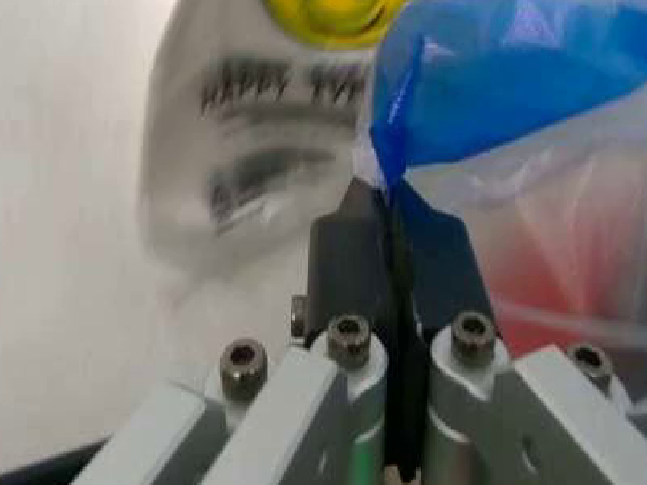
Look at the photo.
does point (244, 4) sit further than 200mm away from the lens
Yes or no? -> Yes
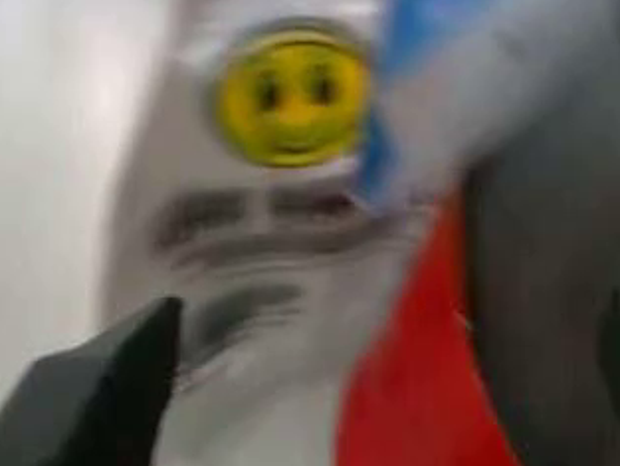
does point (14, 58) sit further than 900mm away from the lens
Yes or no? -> No
